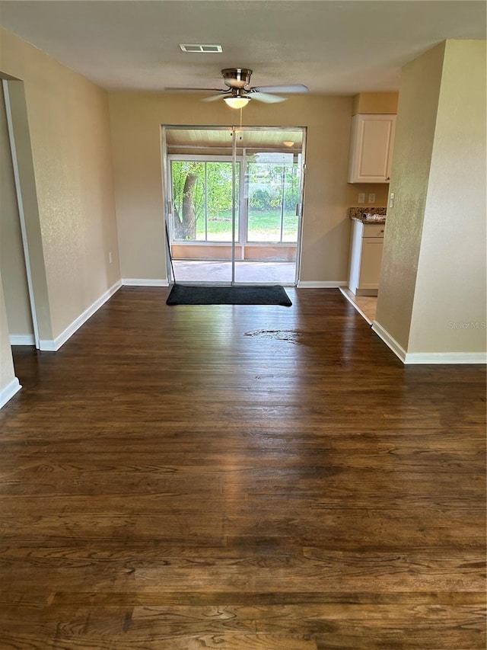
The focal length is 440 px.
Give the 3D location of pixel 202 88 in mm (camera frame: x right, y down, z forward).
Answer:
(-474, -2754, 5105)

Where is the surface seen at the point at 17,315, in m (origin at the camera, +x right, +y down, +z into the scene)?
(-2.07, -0.08, 4.04)

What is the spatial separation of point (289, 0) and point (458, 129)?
164 centimetres

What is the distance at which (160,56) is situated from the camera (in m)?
3.69

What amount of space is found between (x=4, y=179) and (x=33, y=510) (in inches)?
106

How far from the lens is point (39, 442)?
8.71 ft

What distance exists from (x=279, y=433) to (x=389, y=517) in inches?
34.1

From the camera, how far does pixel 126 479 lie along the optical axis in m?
2.34

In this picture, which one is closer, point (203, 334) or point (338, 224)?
point (203, 334)

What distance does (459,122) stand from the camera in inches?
129

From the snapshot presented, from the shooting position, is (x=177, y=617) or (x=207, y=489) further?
(x=207, y=489)

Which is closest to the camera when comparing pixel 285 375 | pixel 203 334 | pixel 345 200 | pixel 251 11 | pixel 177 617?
pixel 177 617

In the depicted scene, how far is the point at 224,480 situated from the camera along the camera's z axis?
2.34 meters

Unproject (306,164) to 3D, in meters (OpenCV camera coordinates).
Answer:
(0.85, -2.18, 5.95)

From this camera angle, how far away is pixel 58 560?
6.07 feet

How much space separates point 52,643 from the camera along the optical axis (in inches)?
60.1

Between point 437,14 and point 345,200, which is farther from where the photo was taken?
point 345,200

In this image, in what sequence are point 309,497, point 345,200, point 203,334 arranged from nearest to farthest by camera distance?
point 309,497 < point 203,334 < point 345,200

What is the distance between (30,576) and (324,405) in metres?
2.03

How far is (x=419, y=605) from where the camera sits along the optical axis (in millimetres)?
1675

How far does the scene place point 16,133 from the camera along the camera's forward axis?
11.3 feet

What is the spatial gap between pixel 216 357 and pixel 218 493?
1802 millimetres

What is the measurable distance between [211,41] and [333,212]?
3.31m
